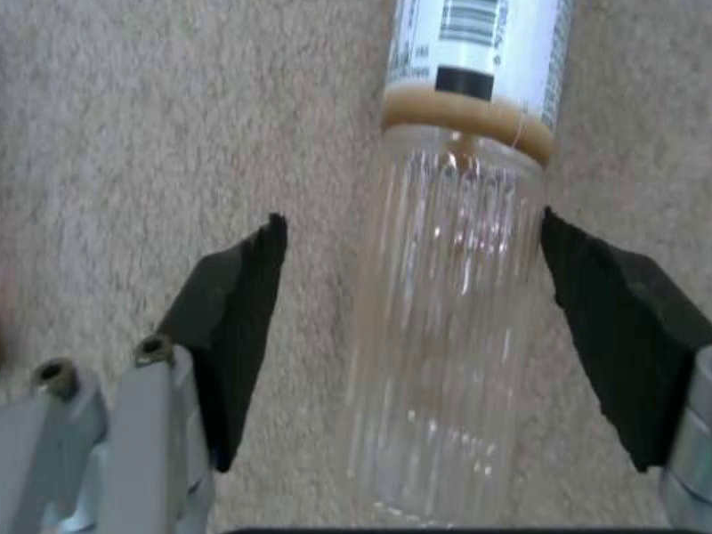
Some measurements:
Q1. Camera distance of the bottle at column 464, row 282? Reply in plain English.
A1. 120 millimeters.

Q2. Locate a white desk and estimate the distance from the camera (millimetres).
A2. This image doesn't seem to have a white desk in it.

